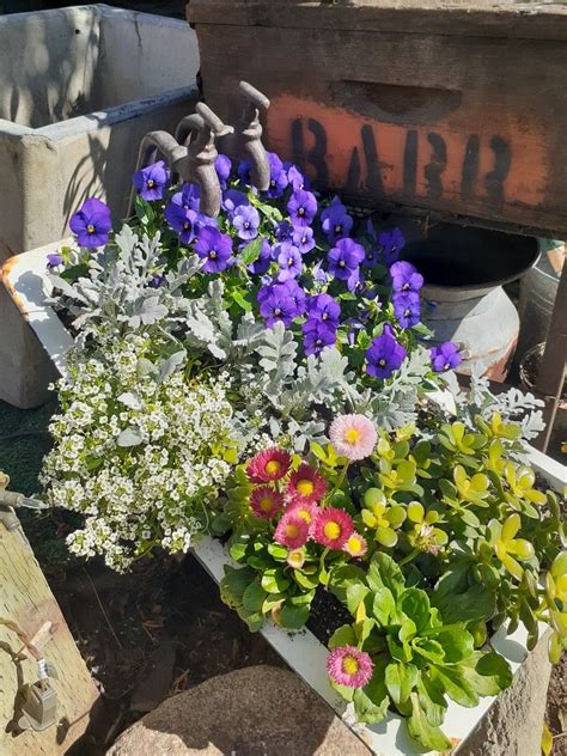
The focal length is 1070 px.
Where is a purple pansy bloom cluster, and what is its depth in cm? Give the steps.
Pixel: (292, 257)
Edge pixels: (91, 200), (457, 347)
Size in pixels = sqrt((457 - 91)**2 + (347 - 200)**2) = 394 px
Physical size ~ 45.3 cm
Distance from the camera = focal length * physical size / size in pixels = 1070 * 45.3 / 394 = 123.0 cm
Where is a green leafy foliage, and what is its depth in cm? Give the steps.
Pixel: (413, 654)
Edge pixels: (343, 573), (449, 748)
Size in pixels = sqrt((449 - 343)**2 + (748 - 573)**2) = 205 px
Physical size ~ 17.9 cm
Distance from the camera = focal length * physical size / size in pixels = 1070 * 17.9 / 205 = 93.4 cm
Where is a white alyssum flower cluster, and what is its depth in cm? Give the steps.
Pixel: (138, 453)
Edge pixels: (126, 568), (145, 336)
Size in pixels = sqrt((145 - 126)**2 + (568 - 336)**2) = 233 px
Physical size ~ 23.1 cm
Distance from the camera = focal length * physical size / size in pixels = 1070 * 23.1 / 233 = 106.1 cm
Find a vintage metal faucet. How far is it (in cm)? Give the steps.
Pixel: (203, 150)
Edge pixels: (132, 190), (261, 127)
Size in pixels = sqrt((261 - 132)**2 + (190 - 127)**2) = 144 px
Physical size ~ 16.1 cm
Distance from the camera = focal length * physical size / size in pixels = 1070 * 16.1 / 144 = 119.6 cm
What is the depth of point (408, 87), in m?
1.23
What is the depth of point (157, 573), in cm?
127.2
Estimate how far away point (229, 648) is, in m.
1.20
